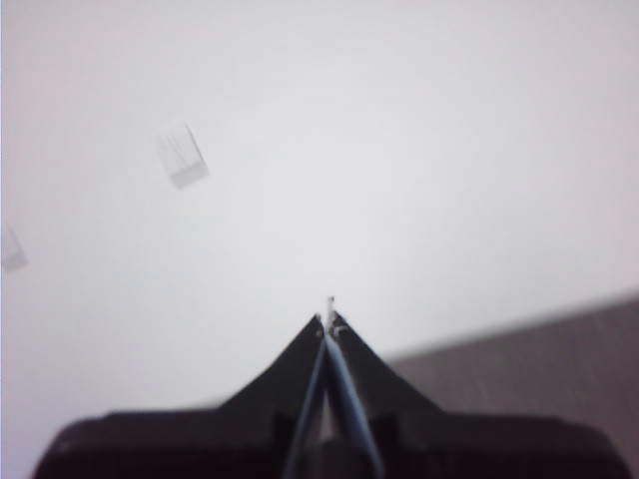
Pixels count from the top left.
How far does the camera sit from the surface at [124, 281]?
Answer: approximately 1015 mm
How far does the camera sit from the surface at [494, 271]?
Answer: approximately 793 mm
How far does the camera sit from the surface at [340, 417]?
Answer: approximately 100 mm
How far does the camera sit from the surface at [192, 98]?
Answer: approximately 879 mm
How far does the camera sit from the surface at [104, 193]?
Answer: approximately 976 mm
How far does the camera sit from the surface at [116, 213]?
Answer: approximately 979 mm
